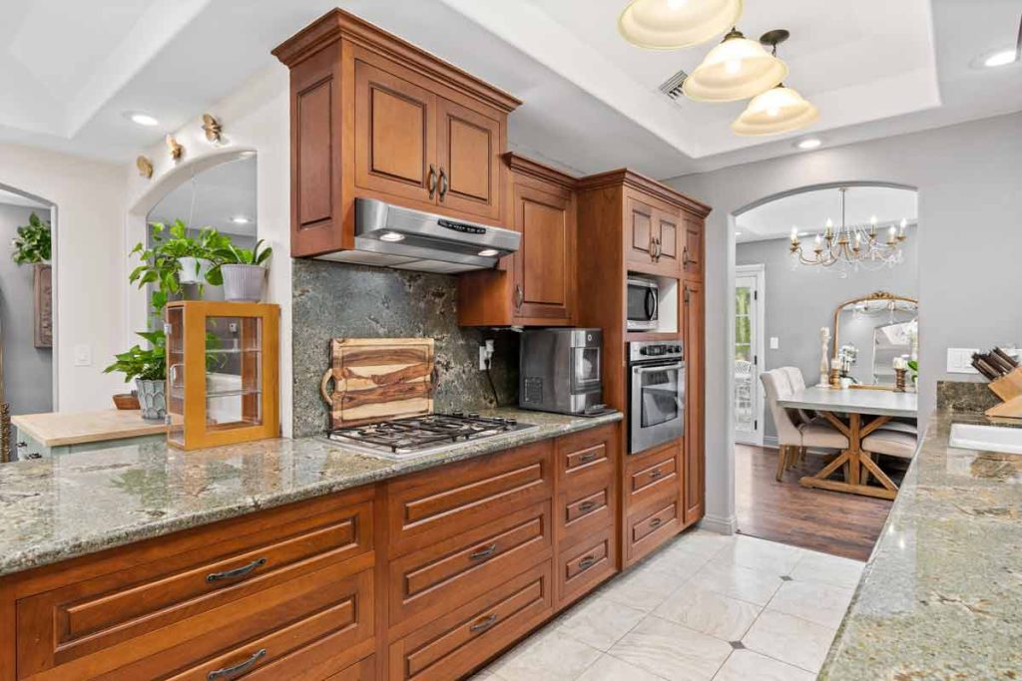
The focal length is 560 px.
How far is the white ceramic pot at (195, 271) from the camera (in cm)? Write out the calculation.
Opposite edges: (180, 270), (207, 270)
Actual size ≈ 11.0 cm
Size in pixels = 207 - 180 = 27 px
Distance from the camera = focal length · actual size / size in pixels = 560 · 11.0 / 27 = 228.1 cm
